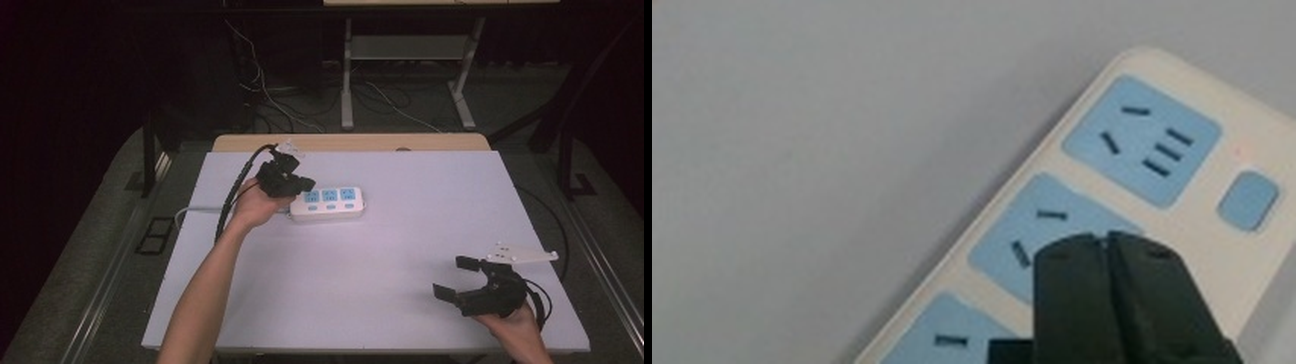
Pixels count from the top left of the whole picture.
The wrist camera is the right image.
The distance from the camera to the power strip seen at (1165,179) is 19.9 centimeters.
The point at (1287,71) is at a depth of 25.6 centimeters.
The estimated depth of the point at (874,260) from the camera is 22.2 centimeters.
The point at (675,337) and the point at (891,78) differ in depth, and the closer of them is the point at (675,337).
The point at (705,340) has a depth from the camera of 21.1 centimeters.
